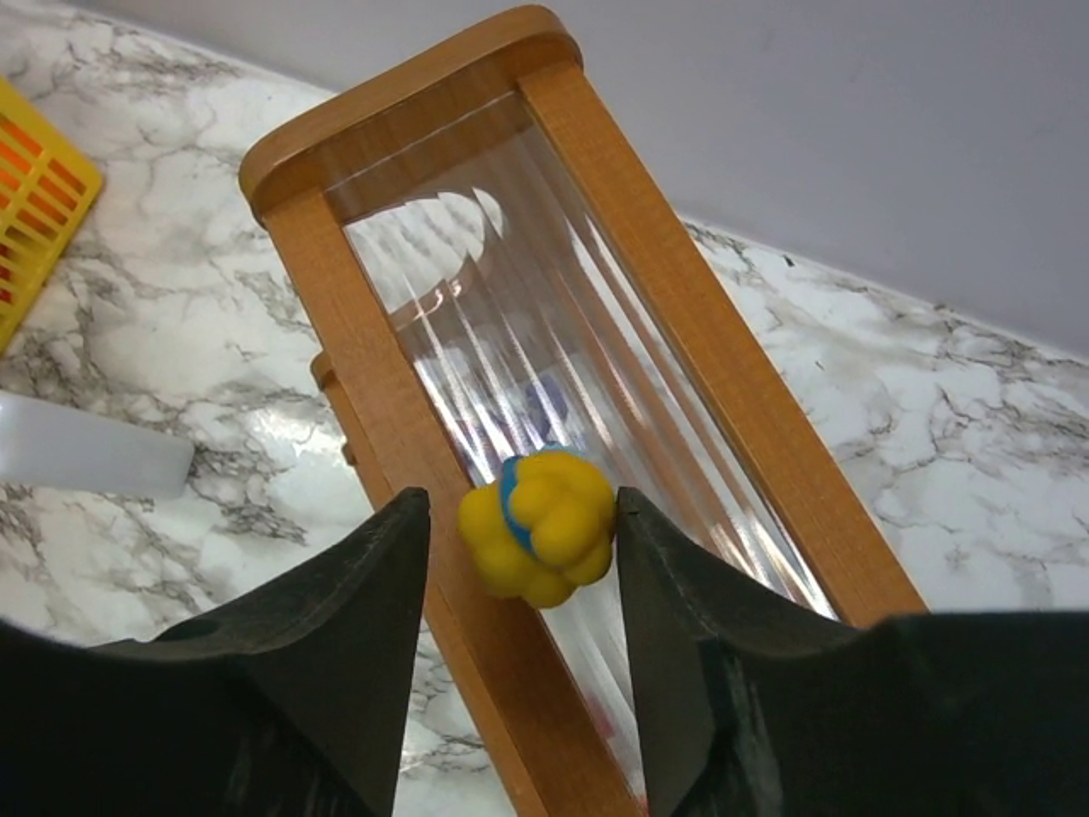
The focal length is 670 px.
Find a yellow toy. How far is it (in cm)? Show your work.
Pixel: (535, 528)
Opposite edges: (477, 567), (608, 485)
Span in pixels = √((608 − 477)² + (567 − 485)²) = 155 px
True span ≈ 3.4 cm
Distance from the camera = focal length × true span / span in pixels = 670 × 3.4 / 155 = 14.7 cm
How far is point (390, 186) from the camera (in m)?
0.205
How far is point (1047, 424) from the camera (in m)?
0.449
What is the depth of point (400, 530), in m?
0.117
